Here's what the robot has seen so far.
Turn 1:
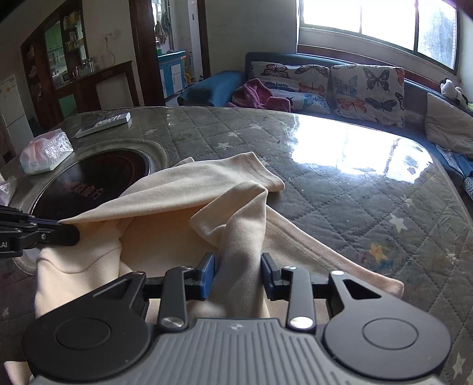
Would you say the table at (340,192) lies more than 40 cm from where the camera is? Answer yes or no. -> No
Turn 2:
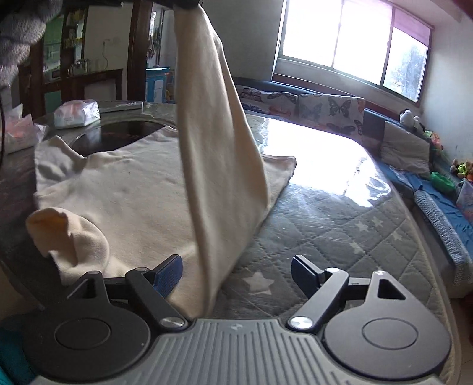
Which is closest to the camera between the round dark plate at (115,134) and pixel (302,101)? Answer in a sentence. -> Checking the round dark plate at (115,134) against pixel (302,101), the one with less depth is the round dark plate at (115,134).
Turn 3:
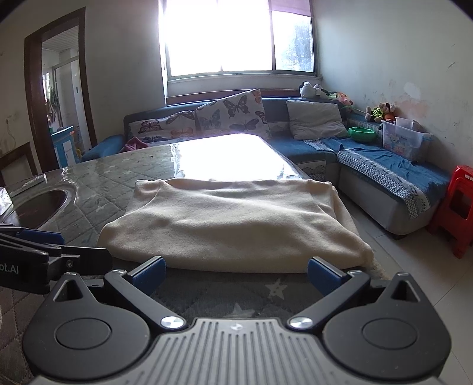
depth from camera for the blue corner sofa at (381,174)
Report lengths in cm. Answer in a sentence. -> The z-distance from the camera to the blue corner sofa at (381,174) is 114.5 cm.
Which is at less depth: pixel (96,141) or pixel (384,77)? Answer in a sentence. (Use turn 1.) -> Depth-wise, of pixel (96,141) and pixel (384,77), the nearer is pixel (96,141).
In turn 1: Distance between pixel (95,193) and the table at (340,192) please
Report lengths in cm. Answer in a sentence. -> The estimated distance from the table at (340,192) to pixel (95,193) is 33.2 cm.
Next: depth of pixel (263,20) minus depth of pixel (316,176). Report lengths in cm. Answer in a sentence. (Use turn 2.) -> Depth-wise, pixel (263,20) exceeds pixel (316,176) by 110.9 cm.
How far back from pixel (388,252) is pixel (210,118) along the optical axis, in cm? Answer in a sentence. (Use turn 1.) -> Measured from the camera, pixel (210,118) sits behind pixel (388,252) by 24.9 cm.
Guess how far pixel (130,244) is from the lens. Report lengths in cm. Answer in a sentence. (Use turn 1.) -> The z-distance from the camera to pixel (130,244) is 18.6 cm.
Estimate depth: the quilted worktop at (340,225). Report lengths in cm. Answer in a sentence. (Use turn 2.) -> From the look of it, the quilted worktop at (340,225) is 25.7 cm from the camera.
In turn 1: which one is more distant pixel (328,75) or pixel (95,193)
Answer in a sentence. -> For pixel (328,75) versus pixel (95,193), the deeper object is pixel (328,75).
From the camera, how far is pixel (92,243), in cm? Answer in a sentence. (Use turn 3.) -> The estimated depth of pixel (92,243) from the camera is 23.5 cm.
